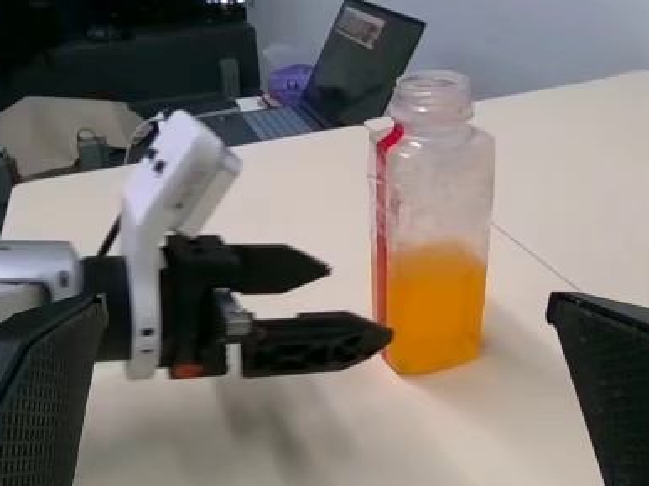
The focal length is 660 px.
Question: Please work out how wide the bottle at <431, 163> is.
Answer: 0.060 m, roughly.

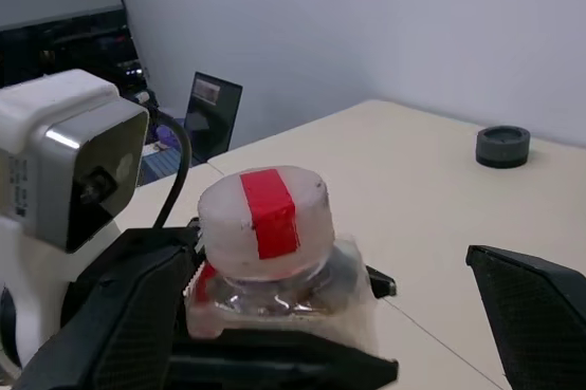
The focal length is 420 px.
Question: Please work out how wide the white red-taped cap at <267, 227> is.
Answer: 0.036 m, roughly.

